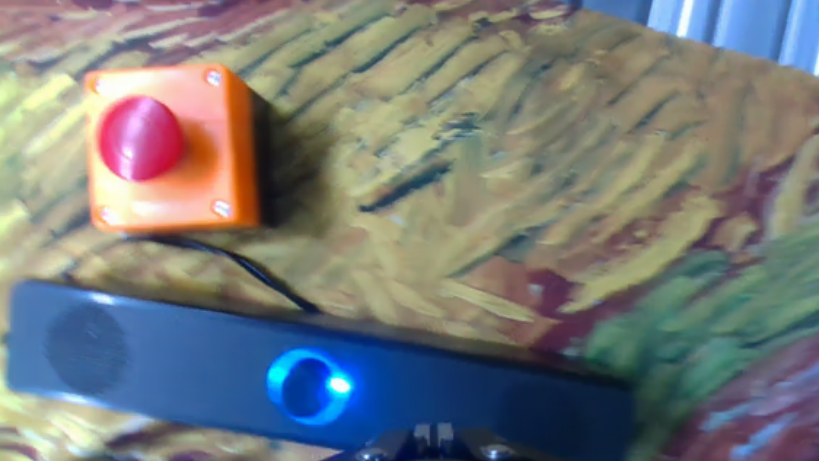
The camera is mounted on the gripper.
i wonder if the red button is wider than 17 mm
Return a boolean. True
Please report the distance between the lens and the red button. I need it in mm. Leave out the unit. 303
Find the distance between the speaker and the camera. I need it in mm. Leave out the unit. 327
